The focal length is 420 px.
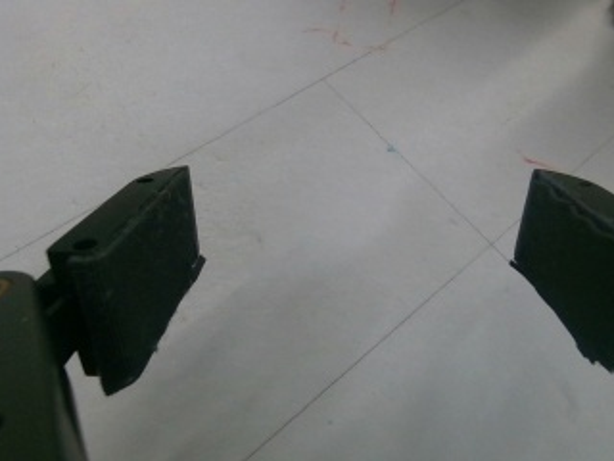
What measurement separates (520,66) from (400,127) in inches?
2.65

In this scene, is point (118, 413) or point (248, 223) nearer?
point (118, 413)

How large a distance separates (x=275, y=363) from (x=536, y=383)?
3.04 inches

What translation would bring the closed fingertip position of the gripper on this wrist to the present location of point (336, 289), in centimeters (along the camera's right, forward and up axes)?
(-0.1, 2.4, -2.3)

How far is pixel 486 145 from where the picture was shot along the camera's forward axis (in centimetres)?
15.7

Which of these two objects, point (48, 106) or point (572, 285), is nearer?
point (572, 285)

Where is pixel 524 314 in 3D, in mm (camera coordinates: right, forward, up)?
(69, 128, -26)

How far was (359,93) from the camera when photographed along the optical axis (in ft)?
0.546

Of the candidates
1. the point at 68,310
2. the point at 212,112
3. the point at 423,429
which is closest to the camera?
the point at 68,310

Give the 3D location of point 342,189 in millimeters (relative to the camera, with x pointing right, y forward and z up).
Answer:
(13, 147, 15)

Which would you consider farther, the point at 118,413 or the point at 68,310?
the point at 118,413

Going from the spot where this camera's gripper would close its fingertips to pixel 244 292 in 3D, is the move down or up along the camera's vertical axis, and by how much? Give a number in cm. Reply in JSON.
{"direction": "down", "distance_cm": 2.4}

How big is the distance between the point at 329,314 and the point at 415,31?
0.437ft

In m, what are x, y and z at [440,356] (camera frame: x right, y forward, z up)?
(0.040, 0.122, -0.038)

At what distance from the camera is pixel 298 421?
11.4cm

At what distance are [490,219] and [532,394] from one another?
0.058m

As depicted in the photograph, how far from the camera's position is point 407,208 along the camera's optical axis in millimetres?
144

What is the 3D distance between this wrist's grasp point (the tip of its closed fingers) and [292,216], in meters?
0.038

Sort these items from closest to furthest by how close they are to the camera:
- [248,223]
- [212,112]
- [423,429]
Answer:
[423,429], [248,223], [212,112]

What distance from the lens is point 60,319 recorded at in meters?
0.069

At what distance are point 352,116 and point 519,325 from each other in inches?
3.75

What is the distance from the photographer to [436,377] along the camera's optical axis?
0.392 feet

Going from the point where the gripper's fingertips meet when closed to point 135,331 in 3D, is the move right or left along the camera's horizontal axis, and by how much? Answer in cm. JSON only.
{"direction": "left", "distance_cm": 4.2}

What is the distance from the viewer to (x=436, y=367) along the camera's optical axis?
0.121 meters

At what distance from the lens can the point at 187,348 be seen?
0.402ft

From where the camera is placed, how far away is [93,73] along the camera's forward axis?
167mm
